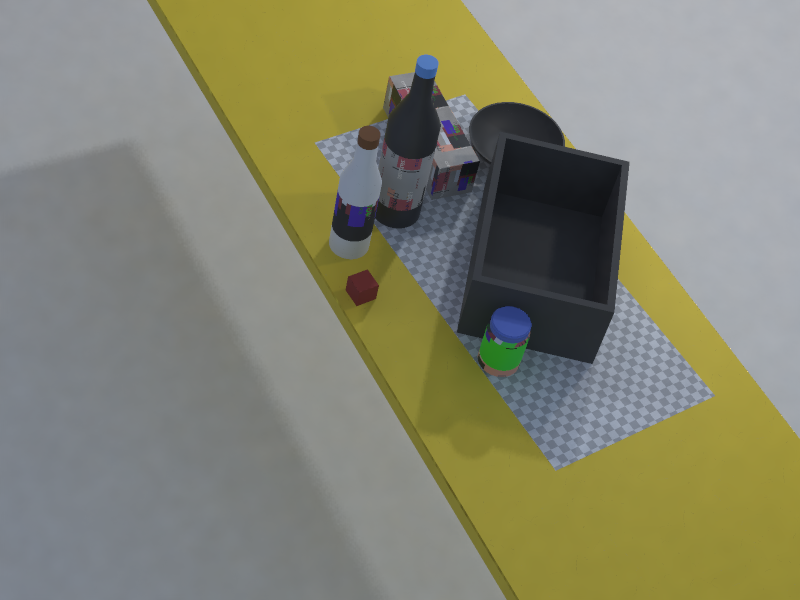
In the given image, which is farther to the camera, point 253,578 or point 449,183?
point 253,578

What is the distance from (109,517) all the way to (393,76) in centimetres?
89.8

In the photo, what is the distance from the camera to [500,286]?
1.992 metres

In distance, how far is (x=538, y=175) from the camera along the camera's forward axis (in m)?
2.223

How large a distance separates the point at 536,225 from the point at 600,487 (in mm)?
465

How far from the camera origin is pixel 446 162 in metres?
2.195

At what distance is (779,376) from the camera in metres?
2.917

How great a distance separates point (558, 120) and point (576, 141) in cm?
7.2

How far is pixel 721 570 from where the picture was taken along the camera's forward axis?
74.86 inches

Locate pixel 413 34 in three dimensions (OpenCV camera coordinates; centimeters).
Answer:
(2.3, -45.2, 247.5)

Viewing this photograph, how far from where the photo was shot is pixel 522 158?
2.201 meters

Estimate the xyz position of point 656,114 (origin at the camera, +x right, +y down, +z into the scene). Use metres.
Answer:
(0.592, -0.428, 3.353)

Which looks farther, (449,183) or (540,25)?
(540,25)

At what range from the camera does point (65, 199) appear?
292.6 cm

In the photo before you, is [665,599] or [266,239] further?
[266,239]

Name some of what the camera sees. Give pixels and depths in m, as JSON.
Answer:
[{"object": "block", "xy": [362, 287], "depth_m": 2.067}, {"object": "bottle", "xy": [357, 198], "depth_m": 2.038}]

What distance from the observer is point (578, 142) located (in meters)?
3.255

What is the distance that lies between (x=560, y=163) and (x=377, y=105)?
338 millimetres
